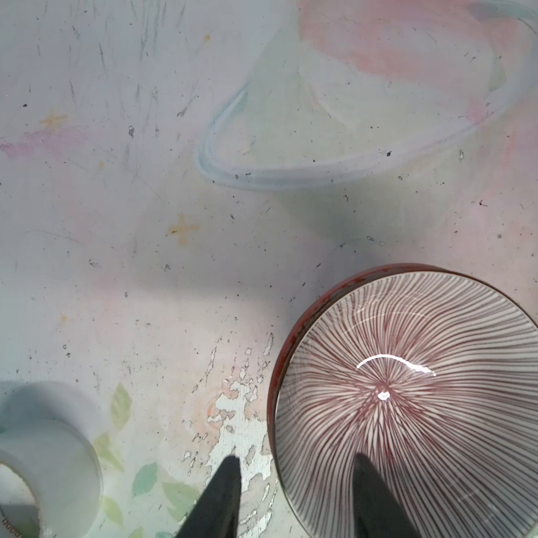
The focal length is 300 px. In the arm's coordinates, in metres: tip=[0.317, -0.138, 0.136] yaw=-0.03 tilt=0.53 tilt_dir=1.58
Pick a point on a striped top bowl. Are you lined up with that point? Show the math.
Striped top bowl: at (416, 376)
Where the gripper would land: (291, 435)
Gap right in the picture ≈ 0.056 m
Gap up in the picture ≈ 0.019 m
Picture right, in the arm's axes = (cos(yaw), sin(yaw)) = (cos(-0.03), sin(-0.03)) = (1.000, -0.030)
Picture up, in the arm's axes = (-sin(yaw), cos(yaw)) = (0.030, 1.000)
Move = gap right × picture right + gap up × picture up = 0.056 × (1.000, -0.030) + 0.019 × (0.030, 1.000) = (0.057, 0.017) m
New position = tip + move = (0.317, -0.138) + (0.057, 0.017) = (0.374, -0.121) m
Distance to move = √(0.057² + 0.017²) = 0.059 m
Lined up (within 0.02 m)? 0.059 ≥ 0.02, so no
